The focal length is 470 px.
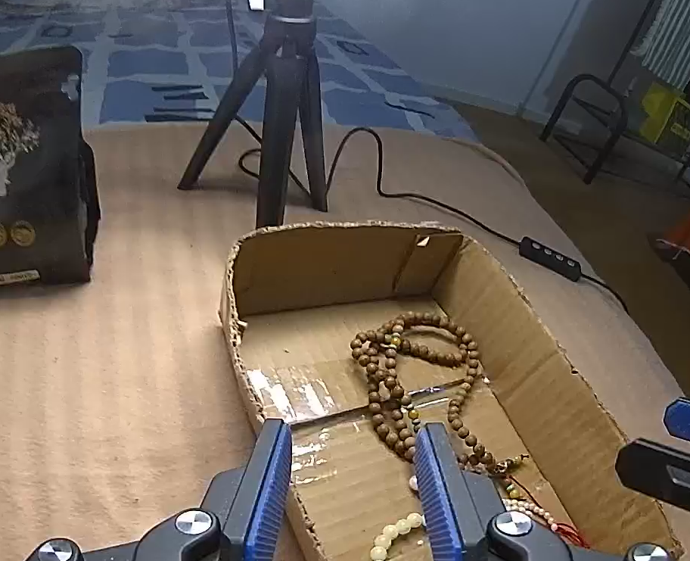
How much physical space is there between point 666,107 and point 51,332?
7.403 ft

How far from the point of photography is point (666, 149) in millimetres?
1762

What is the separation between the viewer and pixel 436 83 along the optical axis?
5.811 ft

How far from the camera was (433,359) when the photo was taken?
28.8 centimetres

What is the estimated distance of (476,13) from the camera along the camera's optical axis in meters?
1.57

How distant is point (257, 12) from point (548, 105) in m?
2.16

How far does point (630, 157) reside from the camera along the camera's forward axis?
2.11 meters

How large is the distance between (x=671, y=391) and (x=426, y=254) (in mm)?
292

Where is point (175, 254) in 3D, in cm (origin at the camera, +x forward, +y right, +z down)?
(30.9, -11.7, -1.9)

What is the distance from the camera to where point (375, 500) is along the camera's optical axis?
216mm

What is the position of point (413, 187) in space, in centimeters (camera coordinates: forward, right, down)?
(46.7, 6.9, -9.6)

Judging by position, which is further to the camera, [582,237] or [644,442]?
[582,237]

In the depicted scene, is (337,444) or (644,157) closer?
(337,444)

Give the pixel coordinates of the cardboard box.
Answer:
[530,323]

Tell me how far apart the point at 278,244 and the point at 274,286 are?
0.03 m

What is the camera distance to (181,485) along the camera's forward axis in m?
0.20

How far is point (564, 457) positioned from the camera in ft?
0.79

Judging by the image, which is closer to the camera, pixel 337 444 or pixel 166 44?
pixel 337 444
